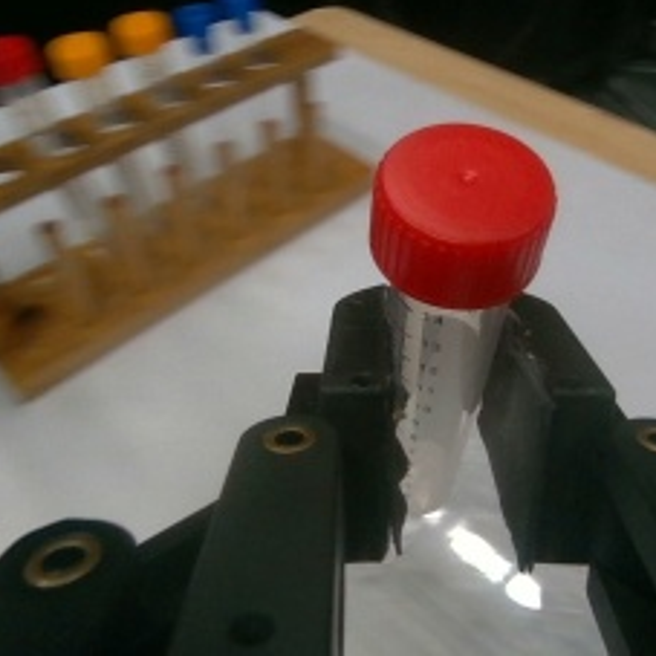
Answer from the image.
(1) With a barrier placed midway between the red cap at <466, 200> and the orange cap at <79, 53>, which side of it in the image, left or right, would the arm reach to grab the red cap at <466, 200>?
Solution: Right.
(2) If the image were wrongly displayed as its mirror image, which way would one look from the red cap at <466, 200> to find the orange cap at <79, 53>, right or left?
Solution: Right.
